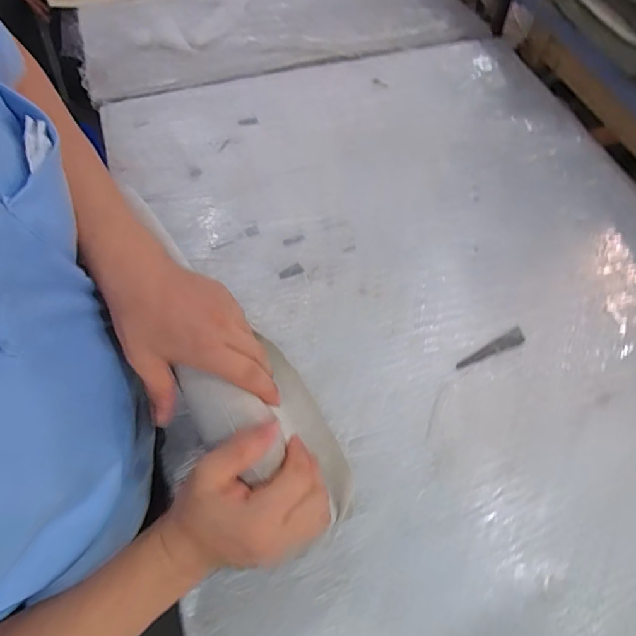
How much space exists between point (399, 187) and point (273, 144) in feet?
1.090

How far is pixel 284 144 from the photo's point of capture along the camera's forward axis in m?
1.092

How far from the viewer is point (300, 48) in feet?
4.187

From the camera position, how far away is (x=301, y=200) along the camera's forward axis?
100.1 centimetres

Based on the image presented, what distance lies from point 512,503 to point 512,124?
93.1cm

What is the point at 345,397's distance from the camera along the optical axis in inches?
30.55

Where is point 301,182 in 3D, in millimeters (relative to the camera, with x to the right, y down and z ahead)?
(-39, -319, 1030)

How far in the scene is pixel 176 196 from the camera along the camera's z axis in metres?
0.992

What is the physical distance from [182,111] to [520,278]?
3.030 feet

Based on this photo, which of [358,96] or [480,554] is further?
[358,96]

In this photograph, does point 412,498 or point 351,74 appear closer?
point 412,498

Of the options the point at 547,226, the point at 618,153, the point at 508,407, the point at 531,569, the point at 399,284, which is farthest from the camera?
the point at 618,153

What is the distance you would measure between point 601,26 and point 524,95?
0.213 meters

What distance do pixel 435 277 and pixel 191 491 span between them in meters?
0.699

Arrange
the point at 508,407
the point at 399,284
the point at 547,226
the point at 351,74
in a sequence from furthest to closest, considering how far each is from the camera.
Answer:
the point at 351,74
the point at 547,226
the point at 399,284
the point at 508,407

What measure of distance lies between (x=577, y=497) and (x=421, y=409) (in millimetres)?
284

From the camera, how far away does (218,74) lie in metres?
1.220

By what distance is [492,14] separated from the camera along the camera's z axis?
1.399m

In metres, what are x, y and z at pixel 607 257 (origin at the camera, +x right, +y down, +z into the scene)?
(0.630, -0.132, 0.949)

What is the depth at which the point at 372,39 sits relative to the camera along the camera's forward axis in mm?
1309

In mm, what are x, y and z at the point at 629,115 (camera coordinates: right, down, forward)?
(777, -506, 1091)

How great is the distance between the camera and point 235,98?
1.164 meters

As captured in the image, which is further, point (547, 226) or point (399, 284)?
point (547, 226)
